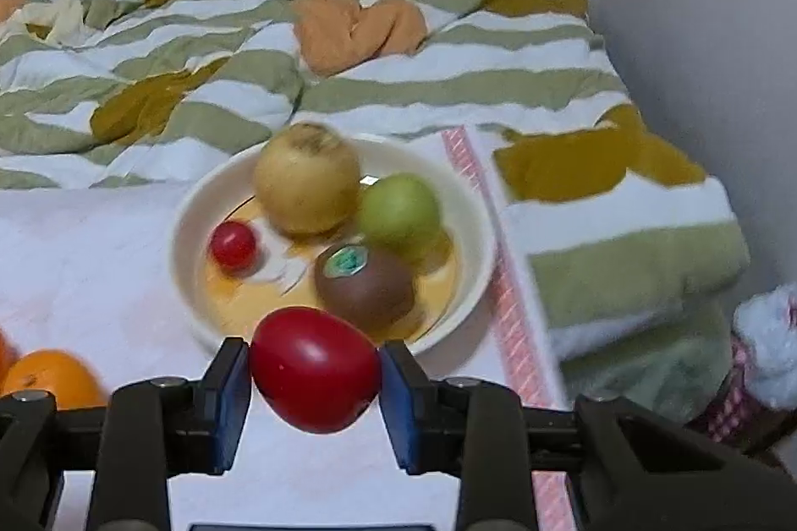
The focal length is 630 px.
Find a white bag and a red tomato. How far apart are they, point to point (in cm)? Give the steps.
White bag: pixel (783, 327), depth ≈ 60.1 cm
Red tomato: pixel (312, 365), depth ≈ 12.8 cm
Offset across the image ≈ 59.0 cm
Depth offset = 60.1 − 12.8 = 47.3 cm
Distance = √(offset across the image² + depth offset²) = √(59.0² + 47.3²) = 75.6 cm
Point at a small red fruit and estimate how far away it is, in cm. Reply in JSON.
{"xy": [233, 243], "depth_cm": 38.8}
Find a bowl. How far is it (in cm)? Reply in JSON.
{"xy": [228, 186], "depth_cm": 43.3}
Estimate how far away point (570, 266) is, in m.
0.544
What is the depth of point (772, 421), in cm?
62.1
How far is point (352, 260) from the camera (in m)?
0.342
